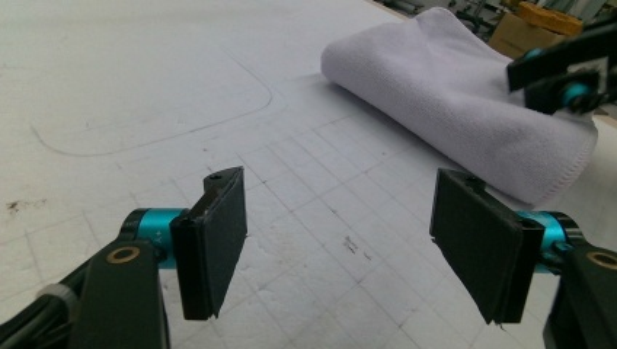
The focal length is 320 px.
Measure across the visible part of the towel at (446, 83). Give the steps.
Real span ≈ 16.9 cm
Opposite edges: (366, 31), (581, 171)
Span in pixels = √((581 − 366)² + (171 − 31)²) = 257 px
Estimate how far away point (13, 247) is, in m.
0.119
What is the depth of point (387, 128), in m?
0.241
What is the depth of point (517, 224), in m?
0.069
